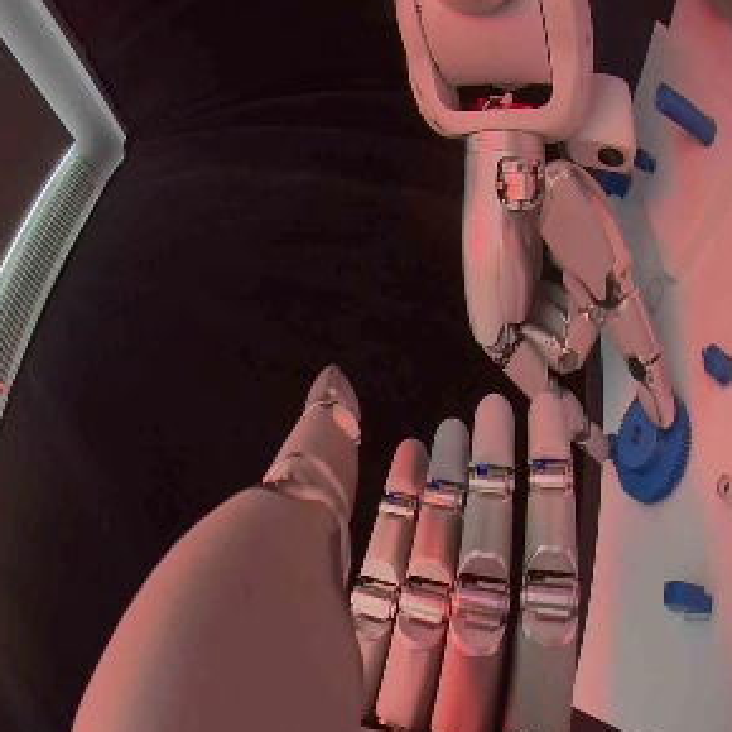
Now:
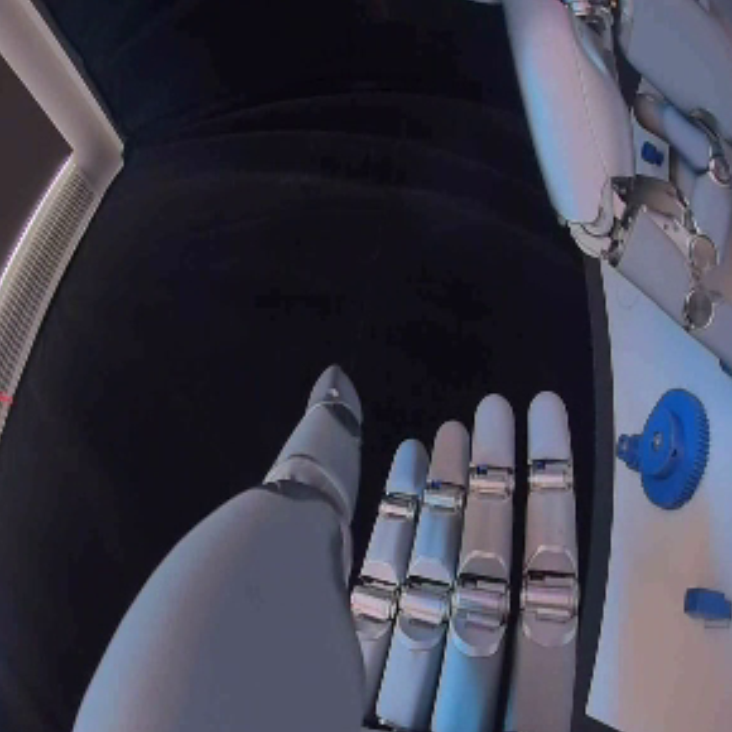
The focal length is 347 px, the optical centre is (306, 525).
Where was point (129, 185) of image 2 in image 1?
[130, 176]
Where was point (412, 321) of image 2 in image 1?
[408, 320]
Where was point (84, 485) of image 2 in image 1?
[81, 476]
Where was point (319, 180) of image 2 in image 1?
[318, 177]
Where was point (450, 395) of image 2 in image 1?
[447, 393]
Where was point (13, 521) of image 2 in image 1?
[10, 510]
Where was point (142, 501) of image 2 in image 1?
[139, 491]
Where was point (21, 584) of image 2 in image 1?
[17, 573]
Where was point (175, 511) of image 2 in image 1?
[171, 502]
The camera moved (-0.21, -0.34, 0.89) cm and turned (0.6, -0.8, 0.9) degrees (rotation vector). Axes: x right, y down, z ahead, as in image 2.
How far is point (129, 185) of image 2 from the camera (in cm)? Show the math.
Match in image 1: (130, 176)
Lens distortion: too large to triangulate
Depth ≈ 106.4 cm
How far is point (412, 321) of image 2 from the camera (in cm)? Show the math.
Match in image 1: (408, 320)
Lens distortion: too large to triangulate
Depth ≈ 62.9 cm
